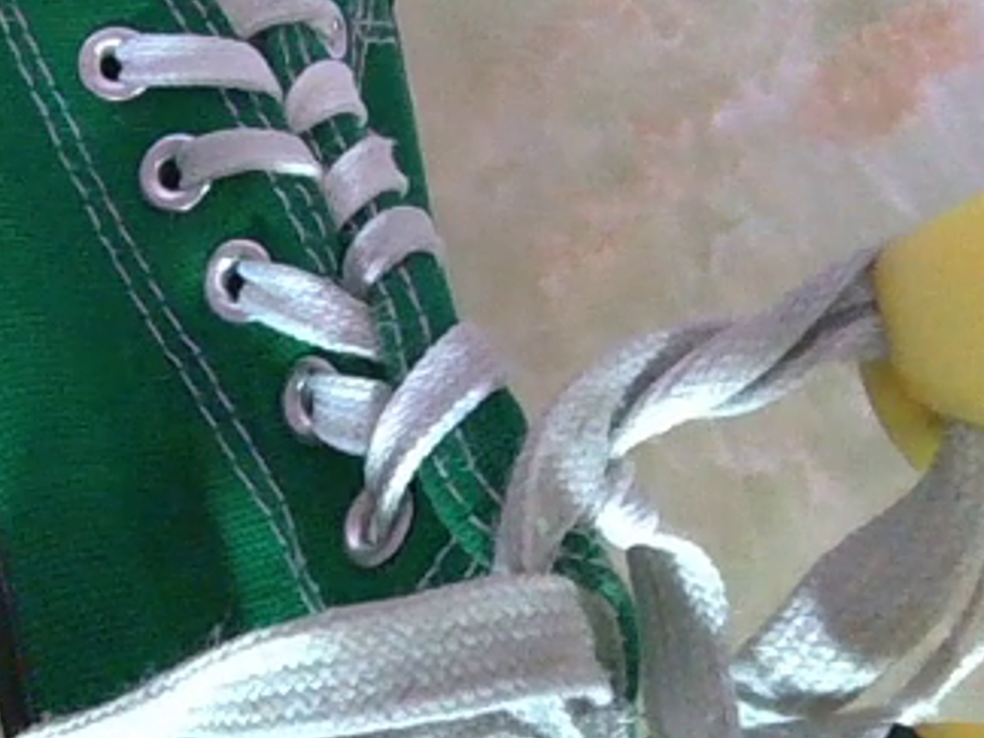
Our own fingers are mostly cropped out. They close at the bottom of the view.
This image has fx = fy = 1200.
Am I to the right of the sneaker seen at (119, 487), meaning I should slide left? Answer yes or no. yes
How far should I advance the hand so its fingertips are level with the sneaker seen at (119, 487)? Something like 35 millimeters.
